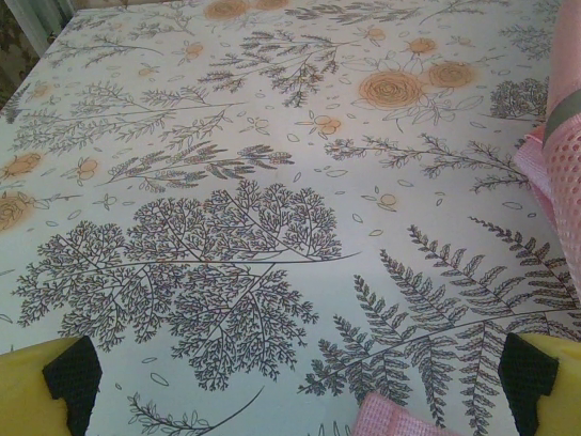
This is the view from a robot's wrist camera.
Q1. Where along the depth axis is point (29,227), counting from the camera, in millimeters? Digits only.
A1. 223

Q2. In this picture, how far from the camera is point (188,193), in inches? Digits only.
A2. 8.9

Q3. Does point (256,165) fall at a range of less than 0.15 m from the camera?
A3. no

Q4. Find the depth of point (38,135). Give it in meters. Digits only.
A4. 0.273

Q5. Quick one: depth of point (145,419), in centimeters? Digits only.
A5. 15.7

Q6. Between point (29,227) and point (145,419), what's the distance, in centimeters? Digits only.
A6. 13.0

